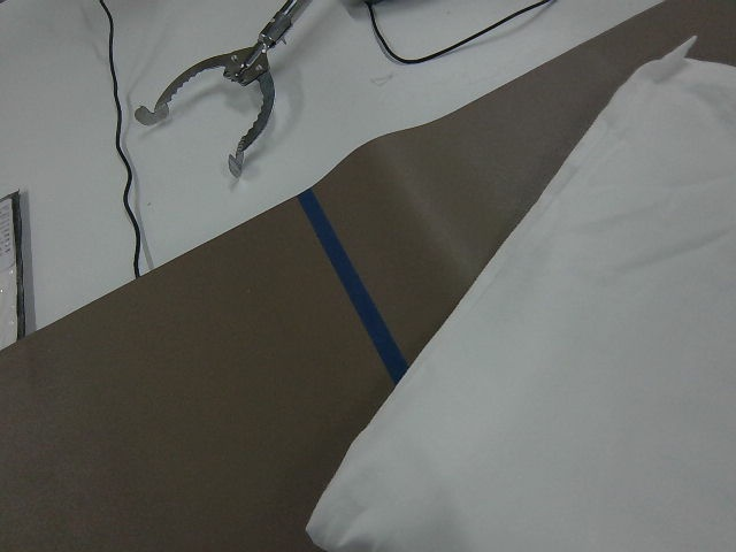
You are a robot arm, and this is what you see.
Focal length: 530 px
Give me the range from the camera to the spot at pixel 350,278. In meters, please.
0.295 m from the camera.
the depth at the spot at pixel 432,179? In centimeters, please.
It's roughly 31.5 cm from the lens.
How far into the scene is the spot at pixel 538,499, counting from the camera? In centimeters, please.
About 22.4 cm.
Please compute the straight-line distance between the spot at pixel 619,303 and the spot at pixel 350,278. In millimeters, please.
Around 136 mm, point to point.
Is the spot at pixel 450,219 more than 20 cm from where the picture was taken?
Yes
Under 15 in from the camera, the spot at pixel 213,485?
Yes
